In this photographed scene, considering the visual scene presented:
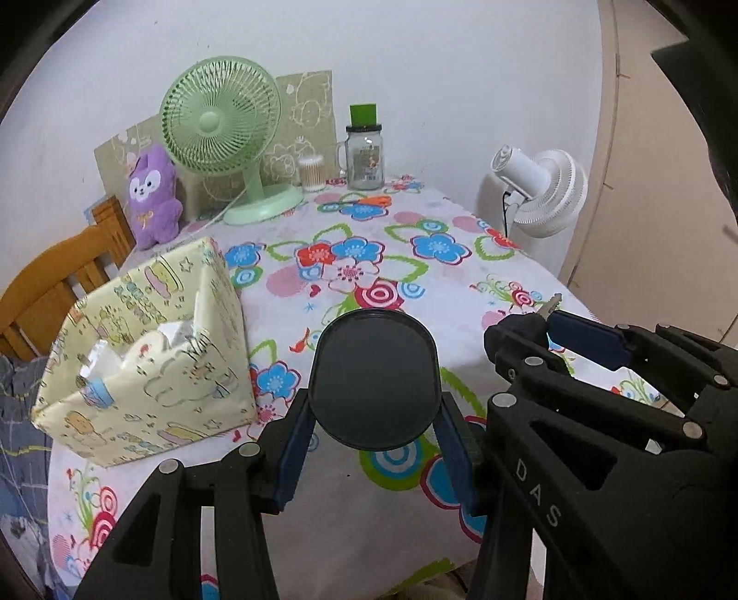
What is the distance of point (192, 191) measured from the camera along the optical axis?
0.519m

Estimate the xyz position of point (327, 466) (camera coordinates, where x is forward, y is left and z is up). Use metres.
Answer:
(0.181, 0.031, -0.101)

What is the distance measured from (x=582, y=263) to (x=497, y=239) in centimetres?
102.5

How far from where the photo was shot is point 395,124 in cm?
58.3

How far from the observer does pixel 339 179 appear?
0.624m

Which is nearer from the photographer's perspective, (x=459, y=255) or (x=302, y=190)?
(x=459, y=255)

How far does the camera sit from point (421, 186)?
0.562 meters

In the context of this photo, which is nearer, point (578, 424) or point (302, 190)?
point (578, 424)

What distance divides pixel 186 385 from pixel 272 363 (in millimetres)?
106

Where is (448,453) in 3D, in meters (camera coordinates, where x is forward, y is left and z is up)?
(0.089, -0.027, -0.046)

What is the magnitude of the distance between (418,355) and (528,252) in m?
1.198

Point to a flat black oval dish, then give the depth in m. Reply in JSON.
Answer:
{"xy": [374, 379], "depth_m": 0.118}

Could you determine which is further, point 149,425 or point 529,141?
point 529,141

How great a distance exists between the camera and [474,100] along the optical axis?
0.570m

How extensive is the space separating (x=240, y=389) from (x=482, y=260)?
0.321 m

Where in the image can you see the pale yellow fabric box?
[152,351]

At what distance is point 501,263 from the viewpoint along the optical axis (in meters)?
0.344

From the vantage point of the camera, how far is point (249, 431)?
19.9 centimetres

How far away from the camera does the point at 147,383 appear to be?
0.129m
